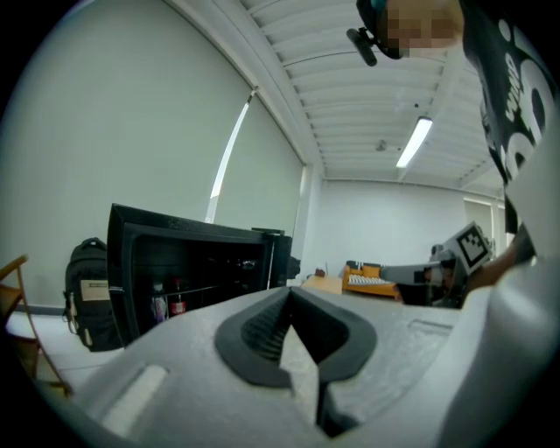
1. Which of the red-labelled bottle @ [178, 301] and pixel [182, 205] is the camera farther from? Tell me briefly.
Probably pixel [182, 205].
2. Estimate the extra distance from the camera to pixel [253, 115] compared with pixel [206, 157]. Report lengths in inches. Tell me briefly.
Roughly 13.7 inches farther from the camera.
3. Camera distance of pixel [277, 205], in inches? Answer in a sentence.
I'd estimate 74.0 inches.
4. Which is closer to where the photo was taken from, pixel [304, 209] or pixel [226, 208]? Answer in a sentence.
The closer one is pixel [226, 208].
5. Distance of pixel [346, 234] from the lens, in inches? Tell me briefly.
124.3 inches from the camera.
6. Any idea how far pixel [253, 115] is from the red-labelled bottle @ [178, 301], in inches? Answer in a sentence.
It comes to 65.8 inches.
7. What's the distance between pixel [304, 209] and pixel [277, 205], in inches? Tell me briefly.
About 32.5 inches apart.
